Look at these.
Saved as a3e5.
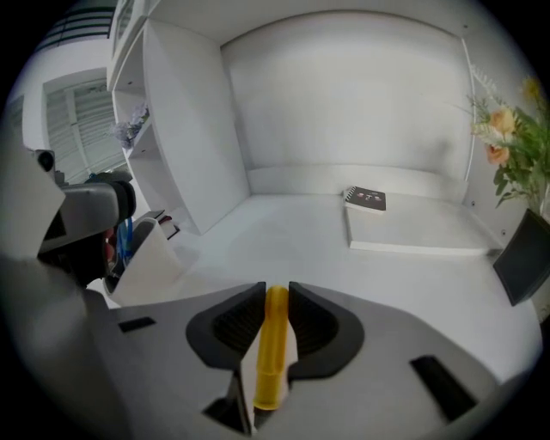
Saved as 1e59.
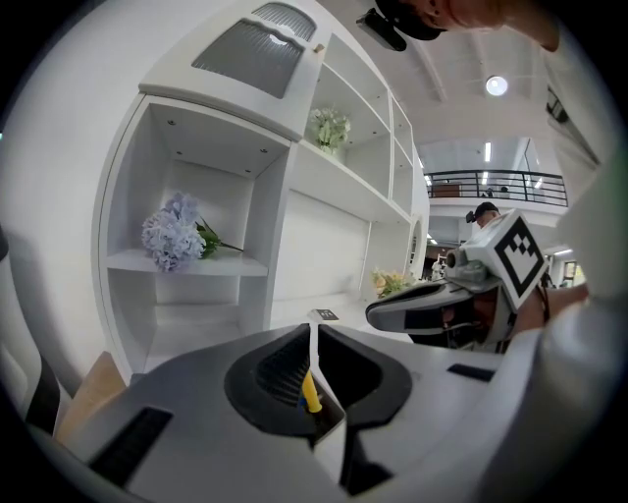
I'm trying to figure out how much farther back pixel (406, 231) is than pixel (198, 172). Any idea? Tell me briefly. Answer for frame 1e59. About 0.380 m.
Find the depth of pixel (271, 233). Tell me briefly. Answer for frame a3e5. I'd estimate 0.240 m.
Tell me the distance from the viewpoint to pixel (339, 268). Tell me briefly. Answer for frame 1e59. The depth is 0.756 m.
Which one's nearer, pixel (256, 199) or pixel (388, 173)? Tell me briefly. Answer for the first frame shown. Closer: pixel (388, 173)
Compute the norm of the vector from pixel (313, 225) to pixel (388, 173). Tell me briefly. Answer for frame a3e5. About 0.242 m apart.
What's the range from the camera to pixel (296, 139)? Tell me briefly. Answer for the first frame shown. Approximately 0.309 m.
